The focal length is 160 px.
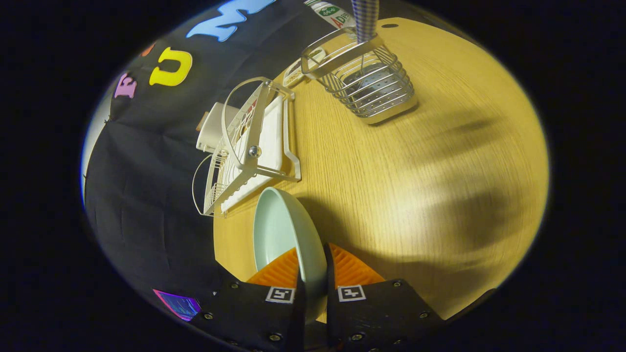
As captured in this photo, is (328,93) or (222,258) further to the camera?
(222,258)

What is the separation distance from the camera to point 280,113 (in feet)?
0.95

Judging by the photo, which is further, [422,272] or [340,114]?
[340,114]

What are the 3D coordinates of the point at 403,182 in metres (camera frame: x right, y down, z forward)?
(0.078, 0.000, 0.130)

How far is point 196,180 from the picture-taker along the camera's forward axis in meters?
0.83

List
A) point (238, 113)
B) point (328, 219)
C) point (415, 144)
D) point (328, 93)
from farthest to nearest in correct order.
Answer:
point (238, 113), point (328, 93), point (328, 219), point (415, 144)

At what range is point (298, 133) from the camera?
0.27 m

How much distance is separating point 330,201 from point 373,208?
5.5 cm

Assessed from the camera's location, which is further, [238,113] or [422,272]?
[238,113]

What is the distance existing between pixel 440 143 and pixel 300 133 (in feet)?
0.70

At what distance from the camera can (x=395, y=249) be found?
0.392 feet

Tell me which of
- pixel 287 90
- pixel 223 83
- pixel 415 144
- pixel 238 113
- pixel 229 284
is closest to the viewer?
pixel 229 284

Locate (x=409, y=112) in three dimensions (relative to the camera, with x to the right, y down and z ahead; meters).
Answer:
(0.098, -0.086, 0.135)

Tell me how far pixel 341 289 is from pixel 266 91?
33.8 centimetres

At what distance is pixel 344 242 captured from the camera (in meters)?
0.16

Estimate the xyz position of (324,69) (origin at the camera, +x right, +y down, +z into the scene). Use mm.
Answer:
(5, -91, 85)

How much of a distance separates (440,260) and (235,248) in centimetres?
44.6

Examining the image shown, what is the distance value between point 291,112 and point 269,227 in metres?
0.26

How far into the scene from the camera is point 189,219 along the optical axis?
28.80 inches

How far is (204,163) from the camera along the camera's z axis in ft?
2.90

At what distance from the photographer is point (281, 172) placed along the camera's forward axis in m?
0.21

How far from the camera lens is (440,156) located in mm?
108

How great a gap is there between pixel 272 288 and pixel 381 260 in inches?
4.07
